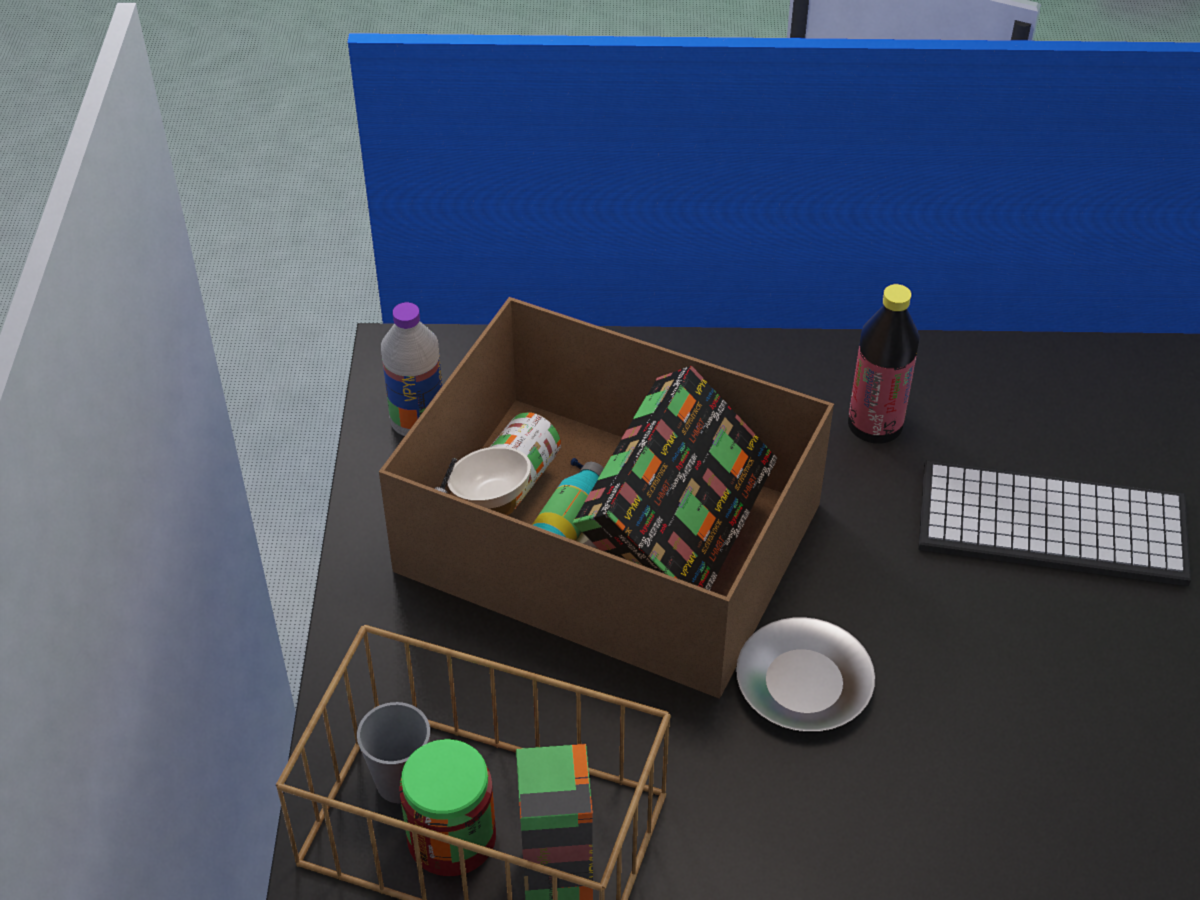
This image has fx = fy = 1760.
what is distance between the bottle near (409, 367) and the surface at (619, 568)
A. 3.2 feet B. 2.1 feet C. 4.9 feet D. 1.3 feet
D.
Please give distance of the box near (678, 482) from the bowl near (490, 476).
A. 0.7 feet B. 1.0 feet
A.
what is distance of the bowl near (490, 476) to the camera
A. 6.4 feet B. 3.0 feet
A.
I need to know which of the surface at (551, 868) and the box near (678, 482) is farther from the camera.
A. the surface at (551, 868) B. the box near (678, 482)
B.
